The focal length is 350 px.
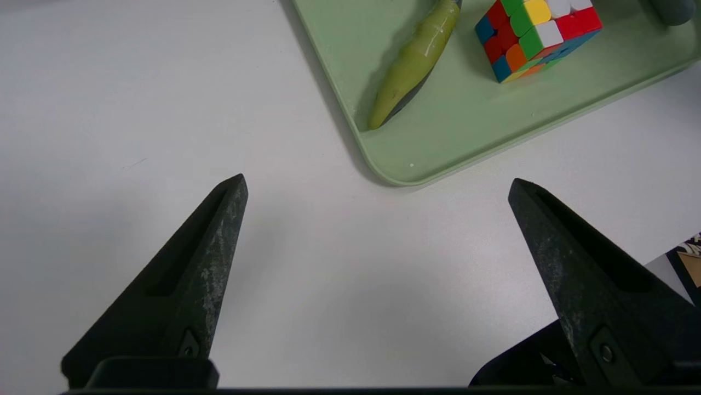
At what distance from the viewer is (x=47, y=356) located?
0.216 m

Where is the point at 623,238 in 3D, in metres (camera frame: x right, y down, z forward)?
(0.236, 0.034, 0.301)

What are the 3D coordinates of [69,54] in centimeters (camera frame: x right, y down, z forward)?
(-19.7, -10.2, 24.5)

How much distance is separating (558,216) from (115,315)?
11.2 cm

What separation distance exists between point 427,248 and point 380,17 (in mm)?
190

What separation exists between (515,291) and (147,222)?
0.908 feet

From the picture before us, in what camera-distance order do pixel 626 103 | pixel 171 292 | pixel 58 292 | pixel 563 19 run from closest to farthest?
pixel 171 292 < pixel 58 292 < pixel 563 19 < pixel 626 103

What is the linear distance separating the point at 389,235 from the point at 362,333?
73 mm

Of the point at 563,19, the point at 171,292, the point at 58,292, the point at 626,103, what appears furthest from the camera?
the point at 626,103

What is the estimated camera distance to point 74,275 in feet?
0.738

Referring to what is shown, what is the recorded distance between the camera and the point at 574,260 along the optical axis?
0.087 m

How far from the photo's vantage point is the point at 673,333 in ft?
0.218

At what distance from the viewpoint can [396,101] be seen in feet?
0.821

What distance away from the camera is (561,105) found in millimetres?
307

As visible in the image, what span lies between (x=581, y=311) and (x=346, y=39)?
0.254 meters

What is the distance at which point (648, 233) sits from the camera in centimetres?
30.7

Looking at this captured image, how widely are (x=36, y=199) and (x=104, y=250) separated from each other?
5.4cm

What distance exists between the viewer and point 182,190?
9.62 inches

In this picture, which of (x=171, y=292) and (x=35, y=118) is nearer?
(x=171, y=292)

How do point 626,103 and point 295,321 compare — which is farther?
point 626,103

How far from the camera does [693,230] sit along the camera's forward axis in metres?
0.315

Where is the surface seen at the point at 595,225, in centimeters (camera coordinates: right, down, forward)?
(20.9, 2.2, 29.8)

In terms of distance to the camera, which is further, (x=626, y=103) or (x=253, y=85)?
(x=626, y=103)
